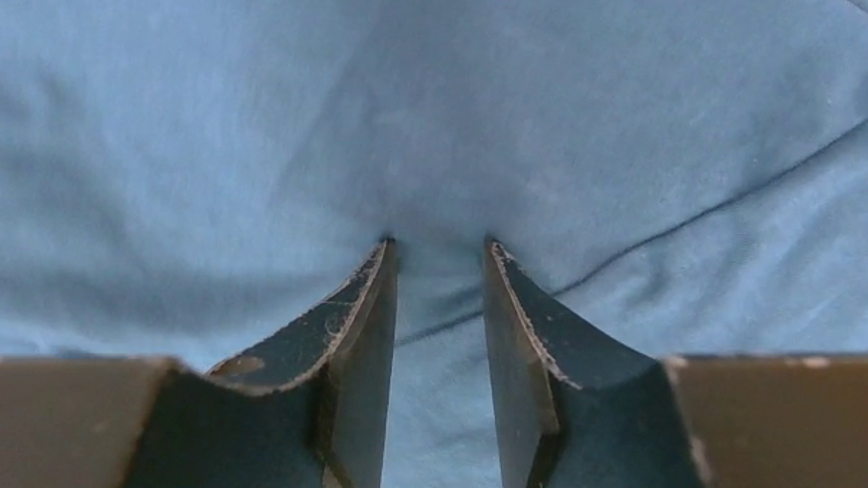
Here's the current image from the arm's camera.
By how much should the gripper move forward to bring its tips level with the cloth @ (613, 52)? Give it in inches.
Approximately 1.3 in.
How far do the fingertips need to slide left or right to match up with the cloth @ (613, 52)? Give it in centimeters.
For the cloth @ (613, 52): 4.4 cm right.
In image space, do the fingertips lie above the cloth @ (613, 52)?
No.
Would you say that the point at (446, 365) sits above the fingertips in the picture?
No.
